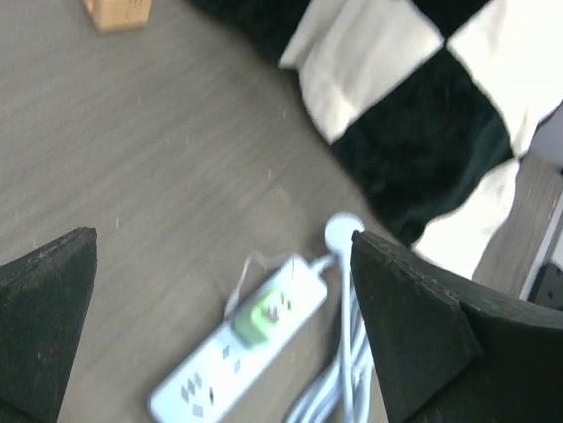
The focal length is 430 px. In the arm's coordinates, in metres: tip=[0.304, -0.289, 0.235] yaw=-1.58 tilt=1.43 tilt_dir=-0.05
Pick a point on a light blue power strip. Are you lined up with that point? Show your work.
Light blue power strip: pixel (197, 395)
Spot straight below the gripper: (138, 354)
Offset right in the picture ≈ 0.041 m
Offset up in the picture ≈ -0.030 m
Picture right, in the arm's axes = (cos(yaw), sin(yaw)) = (cos(-1.58), sin(-1.58)) = (-0.009, -1.000)
Picture up, in the arm's axes = (-sin(yaw), cos(yaw)) = (1.000, -0.009)
Move = offset right × picture right + offset up × picture up = 0.041 × (-0.009, -1.000) + (-0.030) × (1.000, -0.009) = (-0.030, -0.041) m
New position = tip + move = (0.304, -0.289) + (-0.030, -0.041) = (0.274, -0.330) m
Length of the move = √((-0.030)² + (-0.041)²) = 0.051 m
Lined up (within 0.02 m)? 0.051 ≥ 0.02, so no
